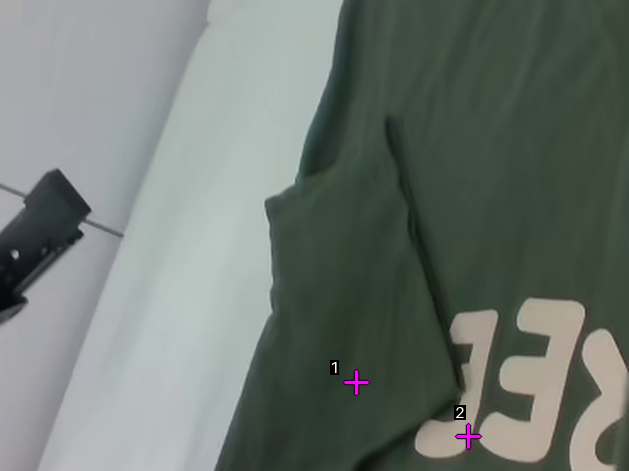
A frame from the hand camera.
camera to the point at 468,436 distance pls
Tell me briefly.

34.5 centimeters or so.

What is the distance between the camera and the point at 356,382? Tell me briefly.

42.0 centimeters or so.

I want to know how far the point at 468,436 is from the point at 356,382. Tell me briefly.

approx 8.3 centimeters

